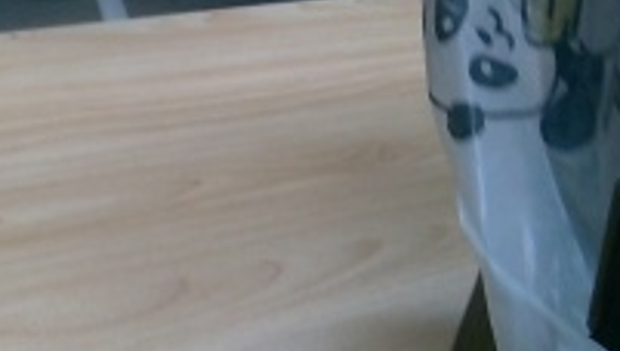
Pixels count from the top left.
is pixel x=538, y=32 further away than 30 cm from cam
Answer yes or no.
no
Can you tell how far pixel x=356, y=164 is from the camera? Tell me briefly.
36.4 cm from the camera.
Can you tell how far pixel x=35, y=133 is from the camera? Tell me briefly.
Maybe 34.5 cm.
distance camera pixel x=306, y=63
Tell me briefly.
Roughly 43.6 cm from the viewpoint.
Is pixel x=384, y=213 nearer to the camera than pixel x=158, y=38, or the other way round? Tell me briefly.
It looks like pixel x=384, y=213 is nearer.
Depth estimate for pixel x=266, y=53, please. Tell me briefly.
The camera is 43.9 cm from pixel x=266, y=53.
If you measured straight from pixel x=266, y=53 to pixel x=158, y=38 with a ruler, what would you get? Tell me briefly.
About 7.3 cm.
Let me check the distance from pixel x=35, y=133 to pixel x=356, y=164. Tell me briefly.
Roughly 17.4 cm.
